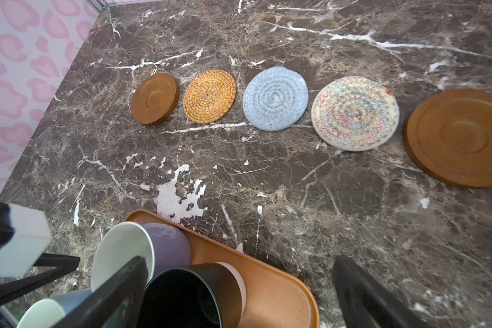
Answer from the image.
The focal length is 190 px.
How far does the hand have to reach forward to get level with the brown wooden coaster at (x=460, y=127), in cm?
Approximately 14.7 cm.
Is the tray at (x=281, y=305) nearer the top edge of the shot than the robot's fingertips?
No.
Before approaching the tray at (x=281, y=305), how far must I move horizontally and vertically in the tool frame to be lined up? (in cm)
It's 5.2 cm to the right and 16.2 cm down in the gripper's frame.
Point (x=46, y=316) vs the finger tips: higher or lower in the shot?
Point (x=46, y=316) is lower in the shot.
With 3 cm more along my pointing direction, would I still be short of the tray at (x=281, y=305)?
Yes.
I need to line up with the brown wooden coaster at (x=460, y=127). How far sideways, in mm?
Maybe 257 mm to the right.
